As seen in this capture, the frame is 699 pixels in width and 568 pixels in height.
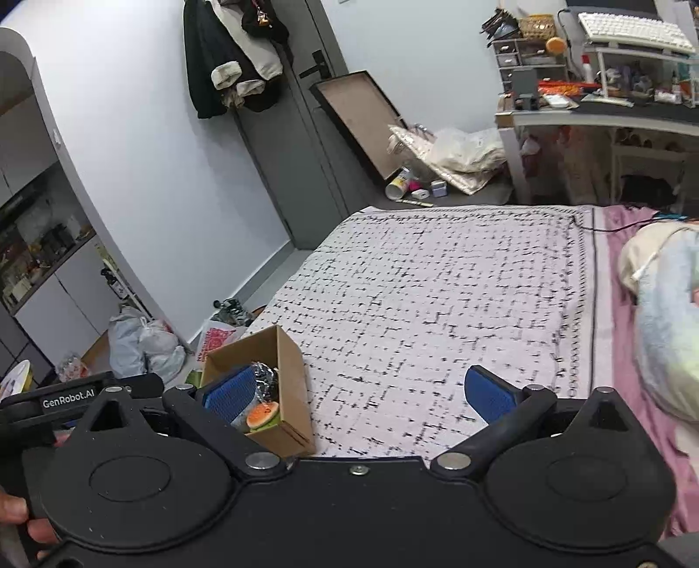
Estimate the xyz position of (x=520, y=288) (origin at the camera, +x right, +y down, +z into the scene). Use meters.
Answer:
(0.268, 0.000, 0.495)

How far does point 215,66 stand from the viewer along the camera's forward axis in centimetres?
105.7

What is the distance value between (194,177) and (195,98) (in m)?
0.404

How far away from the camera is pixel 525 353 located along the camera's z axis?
1.293ft

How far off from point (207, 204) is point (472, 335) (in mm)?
1490

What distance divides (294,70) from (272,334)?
1273 mm

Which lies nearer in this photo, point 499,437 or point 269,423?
point 499,437

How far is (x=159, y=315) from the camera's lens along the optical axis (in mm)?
1408

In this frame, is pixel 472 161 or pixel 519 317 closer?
pixel 519 317

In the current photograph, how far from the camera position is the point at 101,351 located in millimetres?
1847

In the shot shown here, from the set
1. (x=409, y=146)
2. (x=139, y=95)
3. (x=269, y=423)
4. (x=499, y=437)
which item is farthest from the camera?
(x=139, y=95)

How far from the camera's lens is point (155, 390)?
18.8cm

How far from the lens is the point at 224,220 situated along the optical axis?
5.261 ft

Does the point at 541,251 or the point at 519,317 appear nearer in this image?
the point at 519,317

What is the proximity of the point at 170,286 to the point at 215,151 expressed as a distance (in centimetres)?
73.7

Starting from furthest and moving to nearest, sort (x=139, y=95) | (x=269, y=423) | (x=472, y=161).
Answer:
(x=139, y=95), (x=472, y=161), (x=269, y=423)

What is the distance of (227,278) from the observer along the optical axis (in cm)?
165.0

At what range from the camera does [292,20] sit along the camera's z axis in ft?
3.380

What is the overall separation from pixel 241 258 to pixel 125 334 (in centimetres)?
77.5

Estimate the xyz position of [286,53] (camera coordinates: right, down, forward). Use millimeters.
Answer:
(-329, -1055, 1164)

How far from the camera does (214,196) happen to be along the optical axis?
1.532 m

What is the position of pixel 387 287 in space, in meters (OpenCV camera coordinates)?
(0.056, 0.000, 0.641)

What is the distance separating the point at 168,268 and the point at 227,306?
0.349 meters
